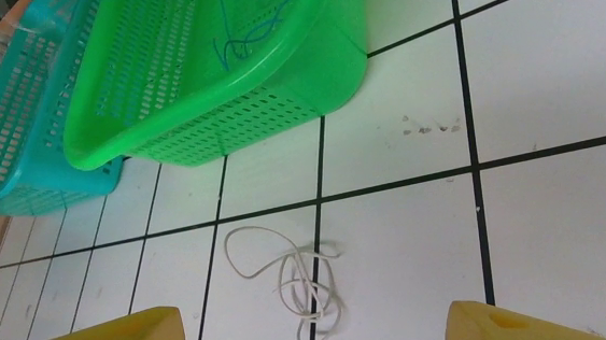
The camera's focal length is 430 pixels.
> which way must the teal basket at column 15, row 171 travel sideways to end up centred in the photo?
right
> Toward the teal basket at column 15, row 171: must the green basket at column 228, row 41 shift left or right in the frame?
left
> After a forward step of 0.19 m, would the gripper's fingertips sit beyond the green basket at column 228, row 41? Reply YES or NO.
NO
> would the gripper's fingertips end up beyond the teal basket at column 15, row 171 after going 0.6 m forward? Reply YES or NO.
YES
